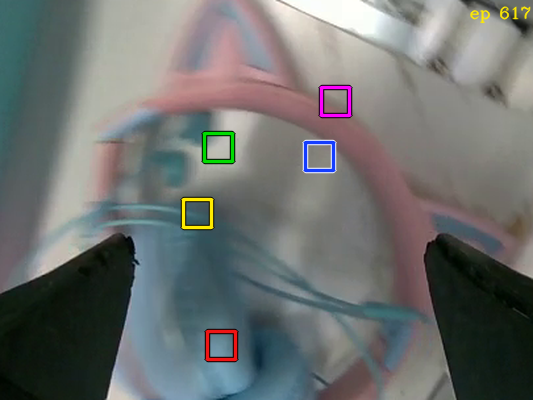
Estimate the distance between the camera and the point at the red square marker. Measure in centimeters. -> about 22.8 centimetres
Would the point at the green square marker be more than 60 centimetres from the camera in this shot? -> no
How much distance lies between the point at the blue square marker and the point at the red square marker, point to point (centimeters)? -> about 9.5 centimetres
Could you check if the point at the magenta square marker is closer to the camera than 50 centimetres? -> yes
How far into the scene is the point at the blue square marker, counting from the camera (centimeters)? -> about 24.1 centimetres
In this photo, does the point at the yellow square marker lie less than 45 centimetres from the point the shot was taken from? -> yes
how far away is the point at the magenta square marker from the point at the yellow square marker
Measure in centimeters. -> about 8.3 centimetres
